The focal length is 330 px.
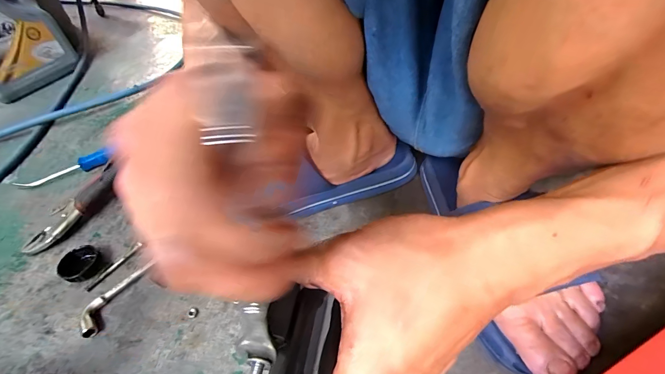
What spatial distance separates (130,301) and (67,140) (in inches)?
16.54

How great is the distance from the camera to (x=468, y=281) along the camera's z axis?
0.145 meters

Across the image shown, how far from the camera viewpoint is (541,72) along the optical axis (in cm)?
13.1

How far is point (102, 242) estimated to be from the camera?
44.2 cm

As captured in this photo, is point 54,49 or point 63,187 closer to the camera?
point 63,187

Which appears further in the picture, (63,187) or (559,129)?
(63,187)

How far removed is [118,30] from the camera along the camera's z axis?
100.6 cm

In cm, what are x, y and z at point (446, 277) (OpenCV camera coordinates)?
(5.0, 4.0, 14.5)

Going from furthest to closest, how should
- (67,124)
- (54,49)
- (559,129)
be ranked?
(54,49) > (67,124) > (559,129)

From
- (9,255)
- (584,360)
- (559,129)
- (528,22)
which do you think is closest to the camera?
(528,22)

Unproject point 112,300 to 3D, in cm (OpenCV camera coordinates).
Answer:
(-25.3, 13.0, 38.1)

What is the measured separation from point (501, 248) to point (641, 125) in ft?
0.232

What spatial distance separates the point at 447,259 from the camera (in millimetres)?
147

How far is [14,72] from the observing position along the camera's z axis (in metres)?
0.735

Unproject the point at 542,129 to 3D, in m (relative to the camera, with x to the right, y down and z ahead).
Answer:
(0.122, -0.034, 0.193)

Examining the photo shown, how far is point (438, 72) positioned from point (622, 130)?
131 mm

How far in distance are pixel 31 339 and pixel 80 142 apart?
38.9 centimetres

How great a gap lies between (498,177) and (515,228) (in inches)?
5.64

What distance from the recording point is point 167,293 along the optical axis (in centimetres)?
37.9

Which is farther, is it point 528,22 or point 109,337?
point 109,337

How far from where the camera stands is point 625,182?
15.5 centimetres

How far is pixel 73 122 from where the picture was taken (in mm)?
665

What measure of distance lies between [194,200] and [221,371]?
29.5cm
